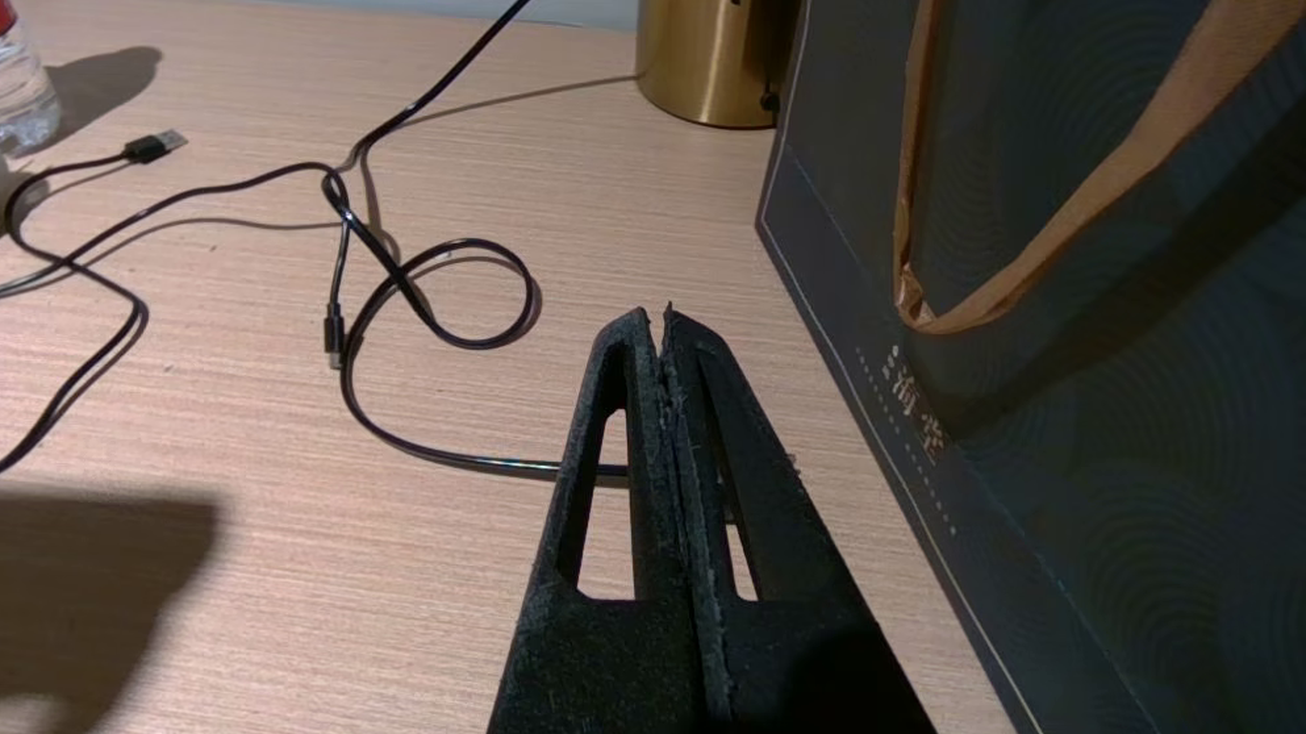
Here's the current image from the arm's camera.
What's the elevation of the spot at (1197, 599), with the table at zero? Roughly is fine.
It's 10 cm up.
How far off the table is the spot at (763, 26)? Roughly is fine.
It's 6 cm up.
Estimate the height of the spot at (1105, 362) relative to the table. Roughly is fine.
Its height is 13 cm.
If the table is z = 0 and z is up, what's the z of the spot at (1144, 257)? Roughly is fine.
Its height is 16 cm.
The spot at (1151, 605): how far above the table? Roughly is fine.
Its height is 9 cm.
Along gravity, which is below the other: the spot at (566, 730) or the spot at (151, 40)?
The spot at (151, 40) is lower.
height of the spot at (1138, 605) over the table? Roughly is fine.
Its height is 8 cm.
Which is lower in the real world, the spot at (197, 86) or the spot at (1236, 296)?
The spot at (197, 86) is lower.
